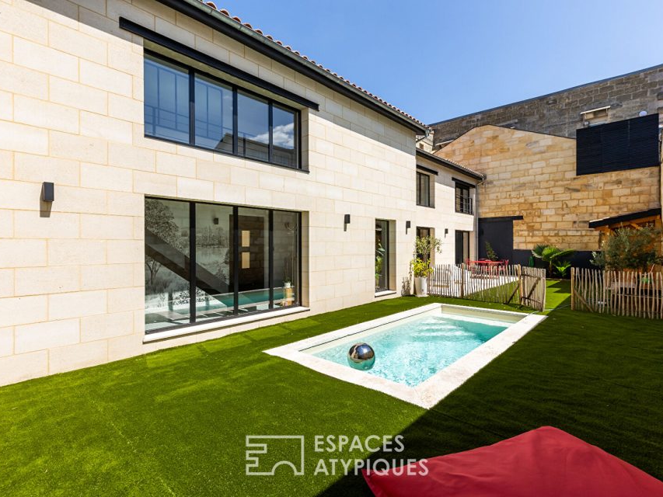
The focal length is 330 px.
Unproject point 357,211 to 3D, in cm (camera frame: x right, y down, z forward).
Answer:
(81, -112, 1001)

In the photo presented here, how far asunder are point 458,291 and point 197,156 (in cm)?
938

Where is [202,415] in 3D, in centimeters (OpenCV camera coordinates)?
(-141, 182, 363)

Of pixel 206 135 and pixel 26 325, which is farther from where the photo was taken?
pixel 206 135

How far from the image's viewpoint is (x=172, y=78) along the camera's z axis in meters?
6.32

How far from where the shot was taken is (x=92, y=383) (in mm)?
4535

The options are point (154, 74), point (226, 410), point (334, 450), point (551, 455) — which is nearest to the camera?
point (551, 455)

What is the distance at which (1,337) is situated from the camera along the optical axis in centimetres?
445

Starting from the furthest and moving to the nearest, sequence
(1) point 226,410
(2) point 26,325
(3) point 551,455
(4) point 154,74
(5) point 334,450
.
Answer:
1. (4) point 154,74
2. (2) point 26,325
3. (1) point 226,410
4. (5) point 334,450
5. (3) point 551,455

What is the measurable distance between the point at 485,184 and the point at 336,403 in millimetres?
18679

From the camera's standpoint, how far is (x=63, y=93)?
4.91m

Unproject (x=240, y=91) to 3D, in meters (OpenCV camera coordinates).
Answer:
(-2.01, -3.50, 7.36)

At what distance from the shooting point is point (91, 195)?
5.13 metres

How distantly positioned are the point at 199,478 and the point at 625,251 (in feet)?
44.2

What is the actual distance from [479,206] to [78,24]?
19.2 m

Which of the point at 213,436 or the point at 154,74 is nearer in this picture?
the point at 213,436

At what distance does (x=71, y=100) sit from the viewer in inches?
196

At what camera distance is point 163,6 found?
5900 mm

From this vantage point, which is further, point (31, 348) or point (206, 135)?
point (206, 135)

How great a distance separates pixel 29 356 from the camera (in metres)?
4.65

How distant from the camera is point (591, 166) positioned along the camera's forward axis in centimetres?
1603

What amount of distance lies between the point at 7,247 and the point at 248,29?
18.5 ft

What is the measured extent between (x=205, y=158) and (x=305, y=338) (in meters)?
4.08
